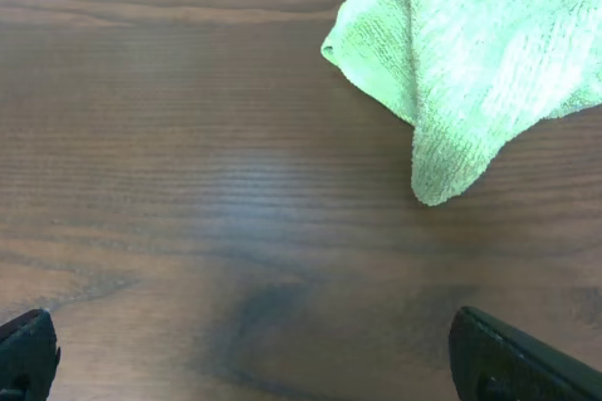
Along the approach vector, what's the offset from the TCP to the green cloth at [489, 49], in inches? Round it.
5in along the approach axis.
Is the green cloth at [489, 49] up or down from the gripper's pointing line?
Shift up.
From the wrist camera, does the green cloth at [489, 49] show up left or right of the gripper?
Right!
